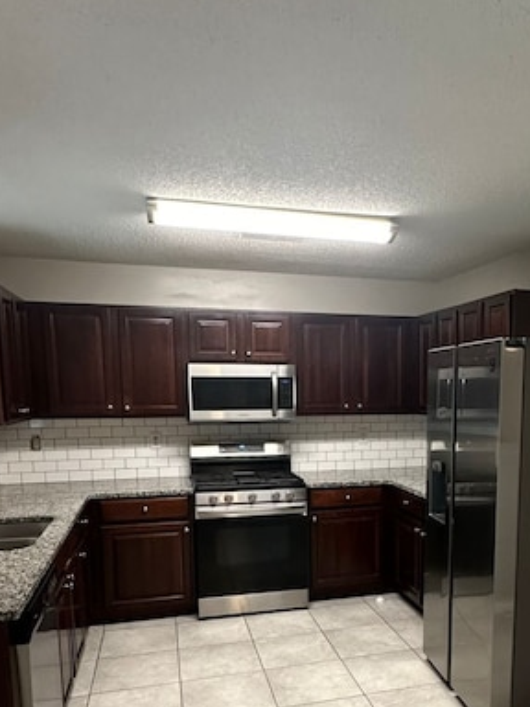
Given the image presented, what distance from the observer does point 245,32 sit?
1749mm

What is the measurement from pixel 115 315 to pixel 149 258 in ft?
1.49

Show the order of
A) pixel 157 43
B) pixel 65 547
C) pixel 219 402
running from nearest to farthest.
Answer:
pixel 157 43
pixel 65 547
pixel 219 402

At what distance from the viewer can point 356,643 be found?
3554 mm

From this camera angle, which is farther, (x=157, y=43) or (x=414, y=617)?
(x=414, y=617)

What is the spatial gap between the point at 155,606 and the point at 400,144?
3.27m

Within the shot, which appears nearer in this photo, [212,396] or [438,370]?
[438,370]

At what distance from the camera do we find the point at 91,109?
89.3 inches

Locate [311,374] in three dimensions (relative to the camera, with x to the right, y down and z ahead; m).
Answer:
(0.38, 0.20, 4.71)

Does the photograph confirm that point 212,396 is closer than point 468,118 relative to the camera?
No

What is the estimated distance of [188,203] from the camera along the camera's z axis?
3195 mm

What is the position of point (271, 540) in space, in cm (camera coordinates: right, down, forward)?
(5, 132, 419)

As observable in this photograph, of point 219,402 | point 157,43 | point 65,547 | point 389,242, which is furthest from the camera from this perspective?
point 219,402

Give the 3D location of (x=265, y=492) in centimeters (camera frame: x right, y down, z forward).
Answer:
(2, 98, 421)

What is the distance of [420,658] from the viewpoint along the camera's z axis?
3294 mm

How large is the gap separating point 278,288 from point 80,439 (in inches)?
71.7

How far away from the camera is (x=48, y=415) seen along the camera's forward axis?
4.43 metres

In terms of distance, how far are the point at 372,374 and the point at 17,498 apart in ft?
8.54

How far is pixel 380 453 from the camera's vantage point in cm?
497

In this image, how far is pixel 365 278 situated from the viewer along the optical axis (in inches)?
197

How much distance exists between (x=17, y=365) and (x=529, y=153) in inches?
122

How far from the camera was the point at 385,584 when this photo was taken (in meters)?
4.42

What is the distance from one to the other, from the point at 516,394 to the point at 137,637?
285 cm
